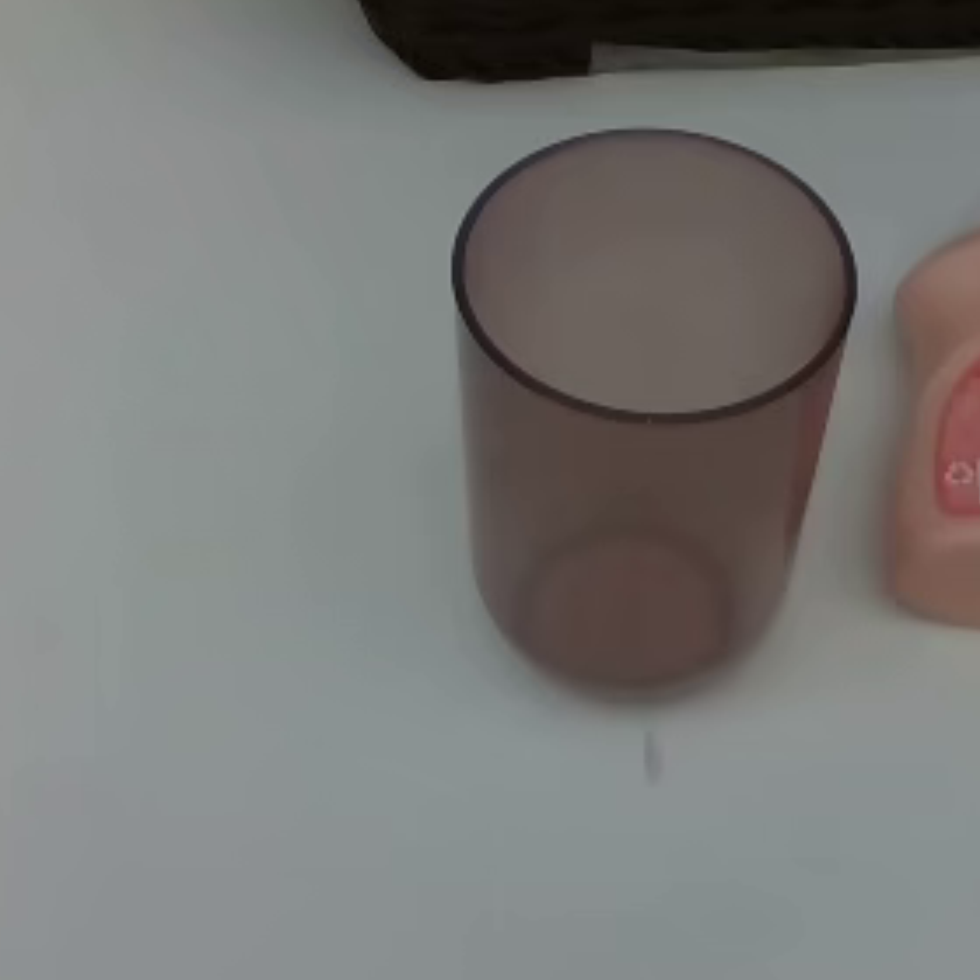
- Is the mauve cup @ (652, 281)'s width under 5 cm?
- No.
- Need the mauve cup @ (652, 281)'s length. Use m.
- 0.108 m.
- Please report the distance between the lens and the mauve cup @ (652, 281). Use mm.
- 375 mm.
